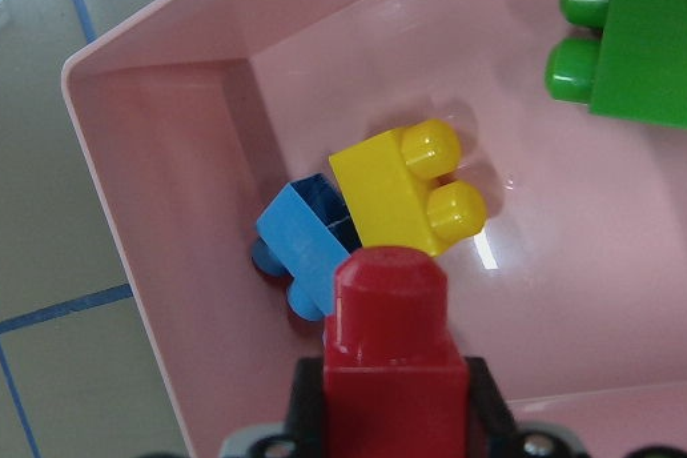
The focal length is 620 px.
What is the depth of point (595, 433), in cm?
27.0
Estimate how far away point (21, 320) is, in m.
0.521
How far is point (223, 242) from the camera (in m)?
0.338
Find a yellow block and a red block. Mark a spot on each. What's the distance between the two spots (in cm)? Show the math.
Yellow block: at (388, 175), depth ≈ 29.2 cm
Red block: at (397, 377), depth ≈ 13.5 cm
Gap across the image ≈ 4.4 cm
Depth gap = 29.2 − 13.5 = 15.7 cm
Distance = √(gap across the image² + depth gap²) = √(4.4² + 15.7²) = 16.3 cm
